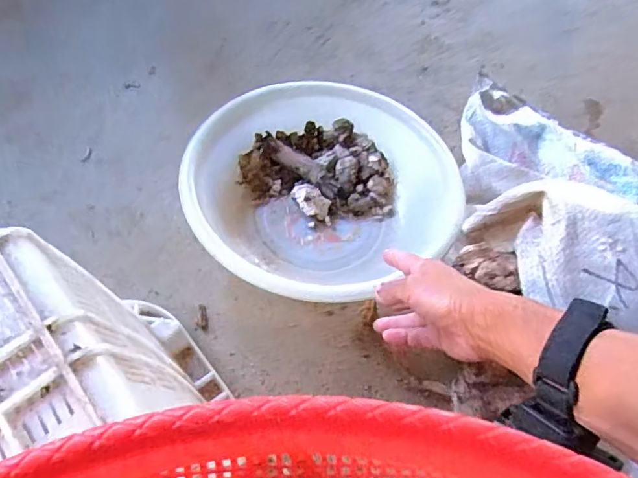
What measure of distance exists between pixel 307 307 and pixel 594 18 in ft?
2.483

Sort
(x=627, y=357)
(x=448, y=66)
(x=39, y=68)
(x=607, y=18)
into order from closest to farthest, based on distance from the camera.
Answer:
(x=627, y=357), (x=39, y=68), (x=448, y=66), (x=607, y=18)

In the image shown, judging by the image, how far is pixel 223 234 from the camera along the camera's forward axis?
1.936ft

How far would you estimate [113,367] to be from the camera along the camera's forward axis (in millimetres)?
275

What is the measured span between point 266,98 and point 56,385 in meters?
0.472

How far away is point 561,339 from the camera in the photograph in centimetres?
29.9

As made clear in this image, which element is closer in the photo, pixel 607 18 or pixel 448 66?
pixel 448 66

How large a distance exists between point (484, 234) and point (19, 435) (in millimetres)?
458

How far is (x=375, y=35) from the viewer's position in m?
0.815

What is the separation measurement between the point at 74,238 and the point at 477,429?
21.86 inches

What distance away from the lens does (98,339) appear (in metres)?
0.283

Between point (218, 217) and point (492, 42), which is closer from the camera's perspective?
point (218, 217)

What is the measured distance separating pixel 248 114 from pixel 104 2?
373 millimetres

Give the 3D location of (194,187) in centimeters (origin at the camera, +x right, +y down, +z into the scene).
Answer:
(-13.6, -5.6, 55.4)

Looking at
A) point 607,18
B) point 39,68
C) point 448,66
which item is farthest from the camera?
point 607,18

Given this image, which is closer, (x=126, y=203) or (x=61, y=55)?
(x=126, y=203)

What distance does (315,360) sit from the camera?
56.2cm

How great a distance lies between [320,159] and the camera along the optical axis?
680 millimetres

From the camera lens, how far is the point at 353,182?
2.164 ft

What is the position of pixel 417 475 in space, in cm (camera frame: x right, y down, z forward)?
(4.3, 10.4, 22.2)

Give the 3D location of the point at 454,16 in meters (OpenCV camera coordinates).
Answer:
(0.232, -0.380, 0.866)

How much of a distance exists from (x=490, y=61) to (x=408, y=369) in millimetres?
548

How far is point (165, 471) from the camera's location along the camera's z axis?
21.5cm
